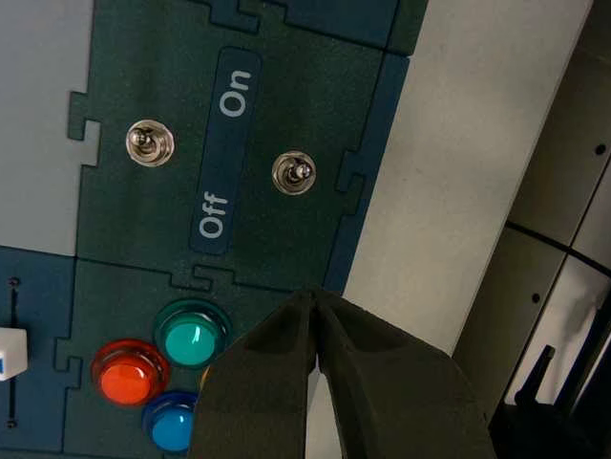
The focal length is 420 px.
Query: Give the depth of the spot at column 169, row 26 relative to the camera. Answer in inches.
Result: Roughly 5.4in
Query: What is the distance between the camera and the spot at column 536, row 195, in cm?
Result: Roughly 36.4cm
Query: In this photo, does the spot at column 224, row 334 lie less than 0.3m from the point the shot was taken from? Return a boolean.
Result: True
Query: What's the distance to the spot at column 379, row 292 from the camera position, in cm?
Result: Roughly 28.3cm
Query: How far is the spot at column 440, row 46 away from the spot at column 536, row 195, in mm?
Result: Roughly 191mm
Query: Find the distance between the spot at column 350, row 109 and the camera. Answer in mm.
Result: Roughly 156mm
